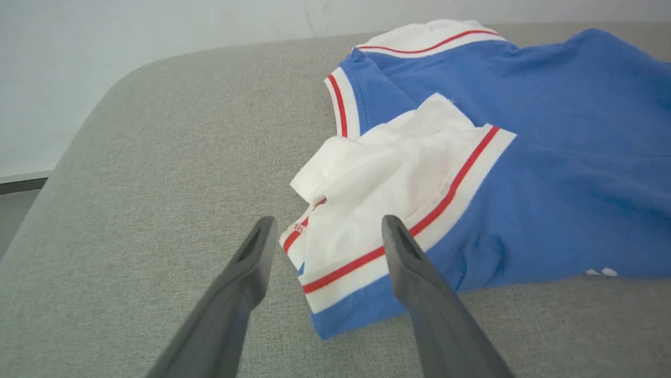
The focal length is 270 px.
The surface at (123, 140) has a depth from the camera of 27.6 centimeters.
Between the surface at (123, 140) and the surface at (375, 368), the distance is 30.9 centimeters.
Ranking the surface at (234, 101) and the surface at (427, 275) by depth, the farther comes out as the surface at (234, 101).
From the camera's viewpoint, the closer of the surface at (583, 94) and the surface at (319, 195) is the surface at (319, 195).
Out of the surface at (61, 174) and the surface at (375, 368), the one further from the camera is the surface at (61, 174).
